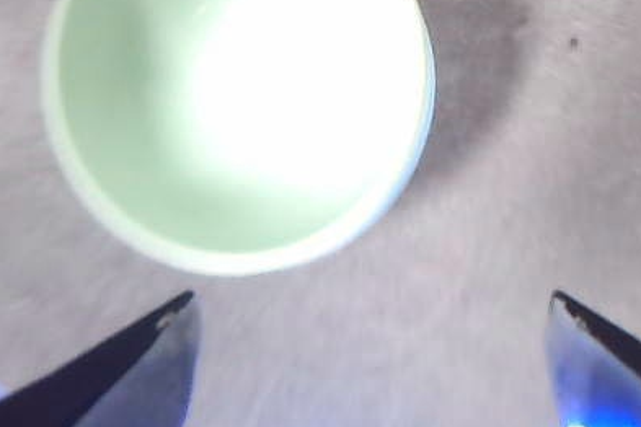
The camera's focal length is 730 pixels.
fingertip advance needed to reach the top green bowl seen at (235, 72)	21.3 centimeters
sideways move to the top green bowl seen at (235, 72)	left 6.3 centimeters
